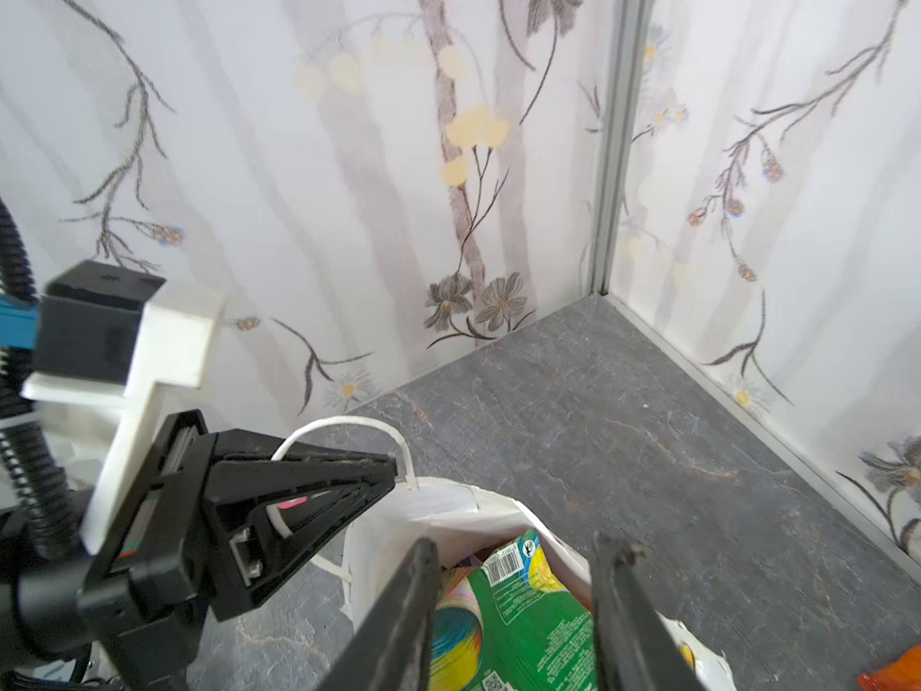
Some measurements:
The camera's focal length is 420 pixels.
With the green packet as the fixed target, is the ribbed black conduit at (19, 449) moved down or up in the image?
Answer: down
Judging by the picture, is the ribbed black conduit right of the gripper or left of it?
Answer: left
Judging by the photo, is the ribbed black conduit more to the left or more to the right than the green packet?
Answer: left
